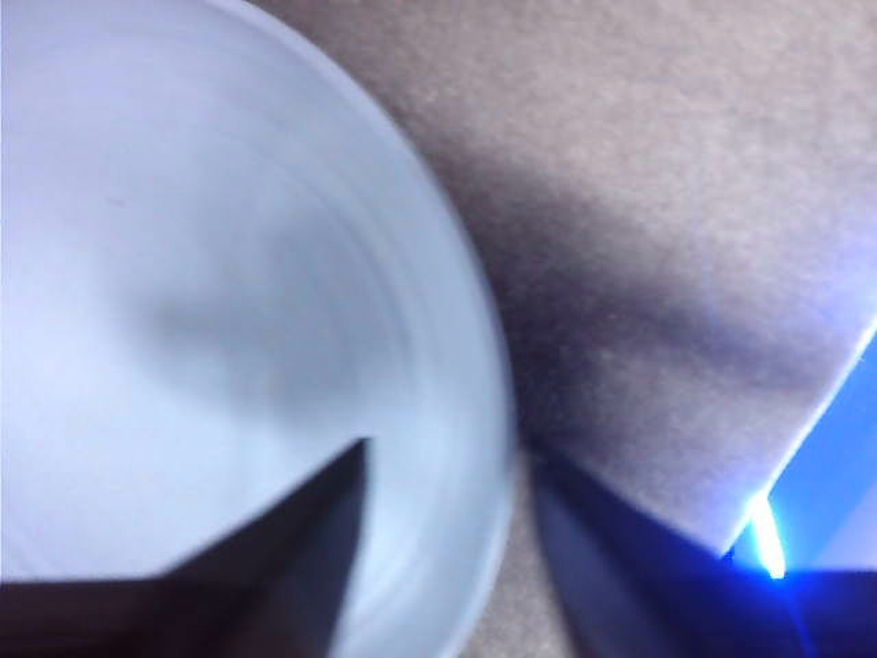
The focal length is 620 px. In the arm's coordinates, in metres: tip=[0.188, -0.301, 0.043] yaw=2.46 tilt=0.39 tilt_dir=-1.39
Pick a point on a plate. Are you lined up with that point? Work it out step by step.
Plate: at (207, 273)
Where the gripper would land: (484, 444)
Gap right in the image ≈ -0.075 m
Gap up in the image ≈ 0.041 m
Image right, in the arm's axes = (cos(yaw), sin(yaw)) = (cos(2.46), sin(2.46)) = (-0.777, 0.630)
Image up, in the arm's axes = (-sin(yaw), cos(yaw)) = (-0.630, -0.777)
Move = gap right × image right + gap up × image up = -0.075 × (-0.777, 0.630) + 0.041 × (-0.630, -0.777) = (0.032, -0.079) m
Goal = tip + move = (0.188, -0.301) + (0.032, -0.079) = (0.220, -0.380) m
Length of the move = √(0.032² + (-0.079)²) = 0.085 m
Lined up (within 0.02 m)? 0.085 ≥ 0.02, so no
